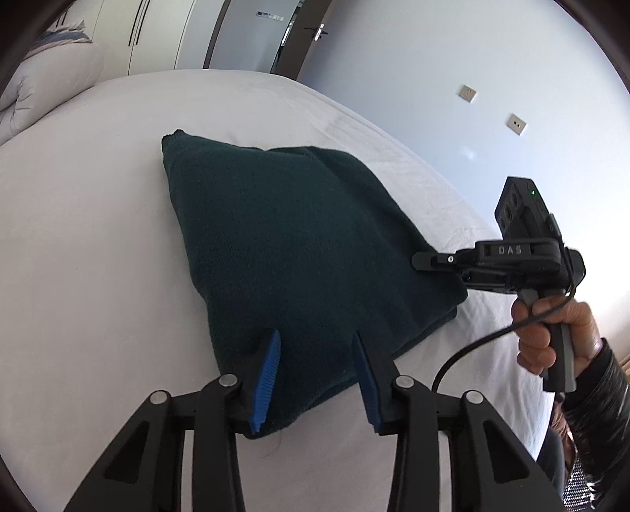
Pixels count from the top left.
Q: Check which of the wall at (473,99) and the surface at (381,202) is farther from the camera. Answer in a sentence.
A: I'd go with the wall at (473,99).
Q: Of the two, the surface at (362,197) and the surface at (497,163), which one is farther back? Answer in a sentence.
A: The surface at (497,163) is further.
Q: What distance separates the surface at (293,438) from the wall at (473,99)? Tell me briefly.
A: Just about 158.3 cm.
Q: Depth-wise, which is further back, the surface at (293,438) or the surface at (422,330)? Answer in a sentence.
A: It's the surface at (422,330).
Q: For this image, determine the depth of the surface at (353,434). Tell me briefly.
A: Estimated at 14.3 cm.
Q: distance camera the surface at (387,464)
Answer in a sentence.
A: Its depth is about 13.1 cm.
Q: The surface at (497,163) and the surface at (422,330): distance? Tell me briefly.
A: Just about 132.0 cm.
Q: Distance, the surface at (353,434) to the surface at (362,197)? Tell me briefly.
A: Around 23.8 cm.
